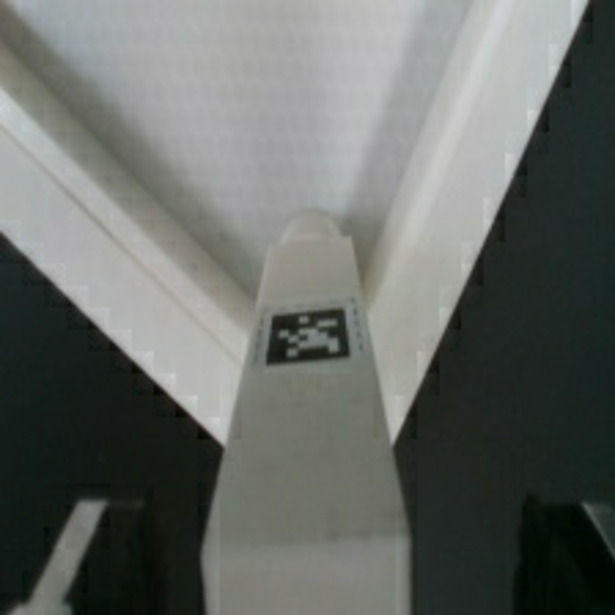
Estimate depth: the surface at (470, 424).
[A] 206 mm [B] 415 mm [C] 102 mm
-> [A]
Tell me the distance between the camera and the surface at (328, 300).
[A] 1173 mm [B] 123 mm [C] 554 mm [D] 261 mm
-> [B]
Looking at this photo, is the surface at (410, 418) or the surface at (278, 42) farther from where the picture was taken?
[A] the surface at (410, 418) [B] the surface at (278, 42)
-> [A]
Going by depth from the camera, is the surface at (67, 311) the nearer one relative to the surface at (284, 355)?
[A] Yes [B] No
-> [B]
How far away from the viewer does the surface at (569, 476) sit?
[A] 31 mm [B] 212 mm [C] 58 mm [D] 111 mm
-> [B]
